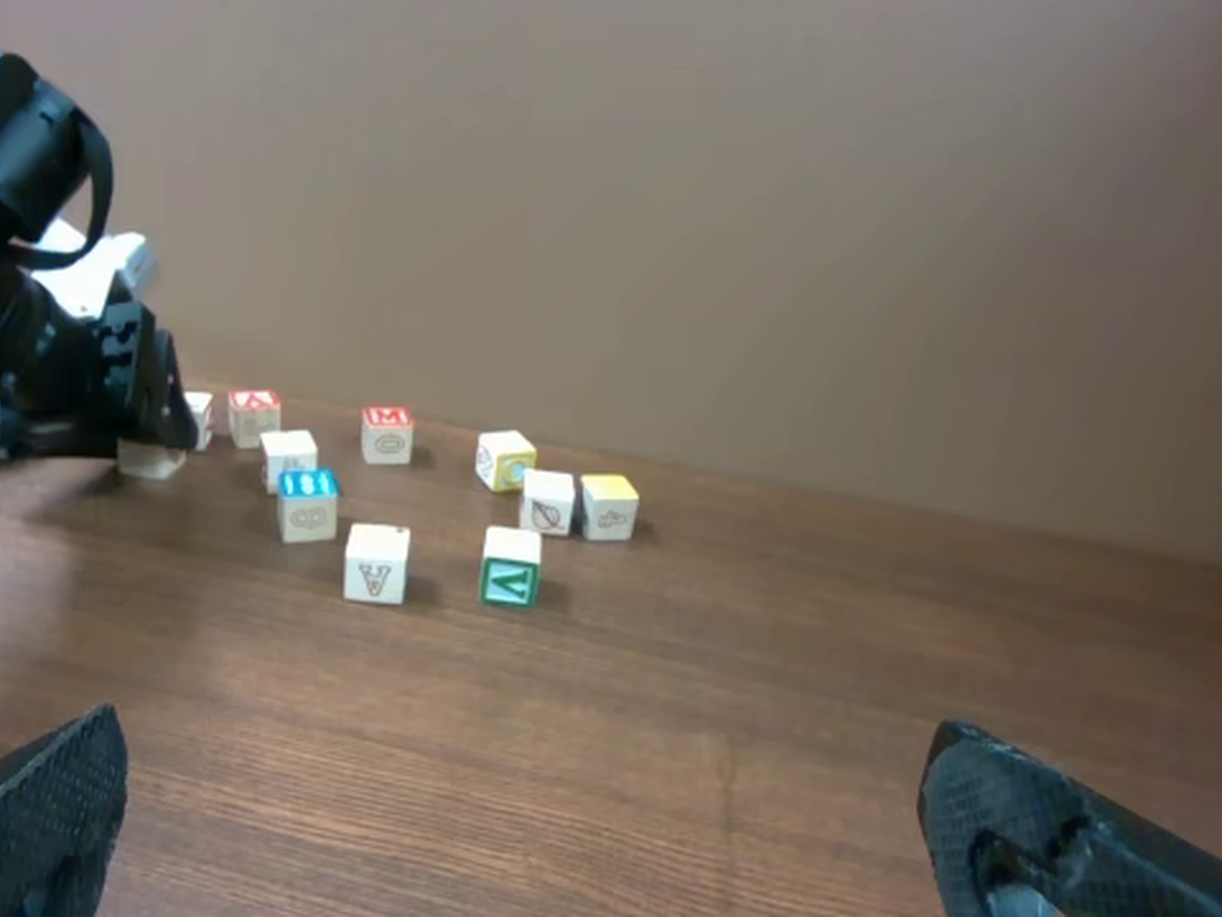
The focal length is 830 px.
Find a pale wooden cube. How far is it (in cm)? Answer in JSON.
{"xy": [309, 487], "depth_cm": 46.9}
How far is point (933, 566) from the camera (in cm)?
55.2
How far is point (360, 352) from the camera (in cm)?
64.3
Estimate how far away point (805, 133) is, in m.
0.54
